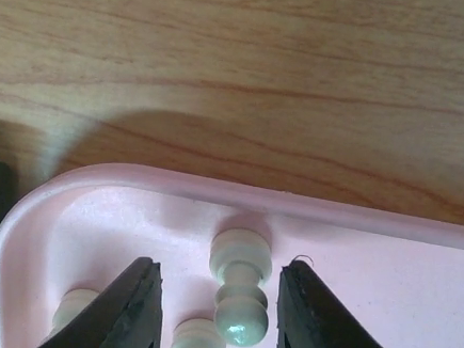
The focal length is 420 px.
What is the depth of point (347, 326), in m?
0.064
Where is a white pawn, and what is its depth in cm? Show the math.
Pixel: (241, 253)
Edge pixels: (241, 230), (241, 345)
Apparent size = 345 - 230 = 115 px
Physical size ≈ 2.7 cm
Distance from the camera = focal length · physical size / apparent size = 420 · 2.7 / 115 = 9.9 cm
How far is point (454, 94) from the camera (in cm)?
9.2
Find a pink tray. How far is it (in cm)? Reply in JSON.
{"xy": [451, 296], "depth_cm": 11.1}
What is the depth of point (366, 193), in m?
0.103
